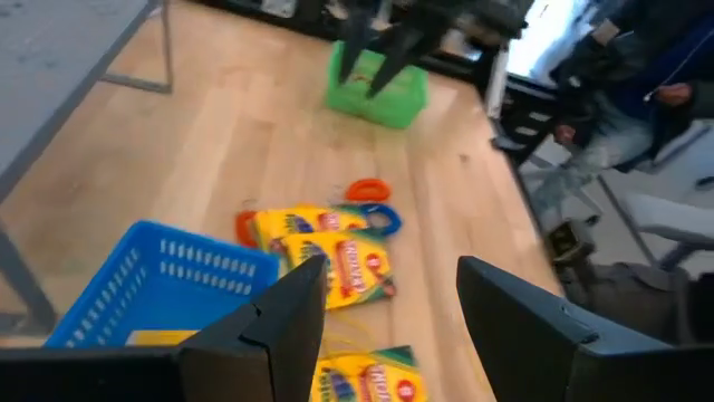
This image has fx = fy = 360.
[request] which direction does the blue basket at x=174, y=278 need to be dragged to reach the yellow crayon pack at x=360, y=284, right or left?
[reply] right
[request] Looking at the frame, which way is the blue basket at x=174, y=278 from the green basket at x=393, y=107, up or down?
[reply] down
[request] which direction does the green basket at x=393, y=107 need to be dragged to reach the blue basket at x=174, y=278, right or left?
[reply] left
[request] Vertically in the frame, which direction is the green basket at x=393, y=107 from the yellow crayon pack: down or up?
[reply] up
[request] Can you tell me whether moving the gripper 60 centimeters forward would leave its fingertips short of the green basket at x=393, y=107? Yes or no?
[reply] no
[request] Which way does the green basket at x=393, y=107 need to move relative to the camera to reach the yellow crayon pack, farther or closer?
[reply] closer
